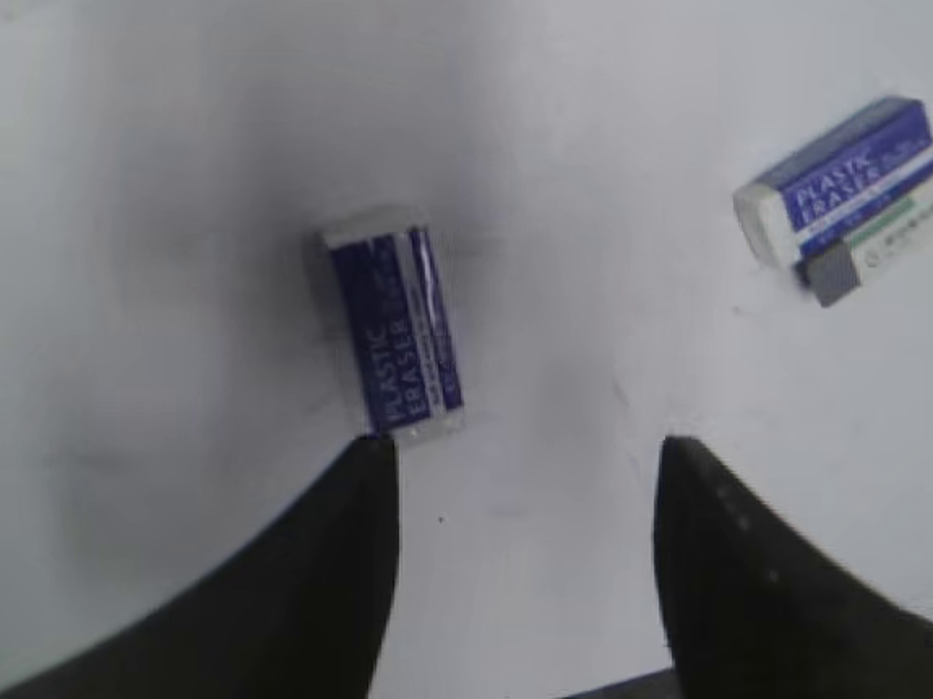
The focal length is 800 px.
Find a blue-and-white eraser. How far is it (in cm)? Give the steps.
Position in the image: (842, 179)
Opposite edges: (748, 241), (929, 123)
Size in pixels = √((929 − 748)² + (241 − 123)²) = 216 px
Real size ≈ 5.0 cm
Distance from the camera = focal length × real size / size in pixels = 800 × 5.0 / 216 = 18.5 cm
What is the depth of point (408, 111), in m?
0.158
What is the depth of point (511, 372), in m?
0.186
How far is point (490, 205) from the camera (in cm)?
17.1
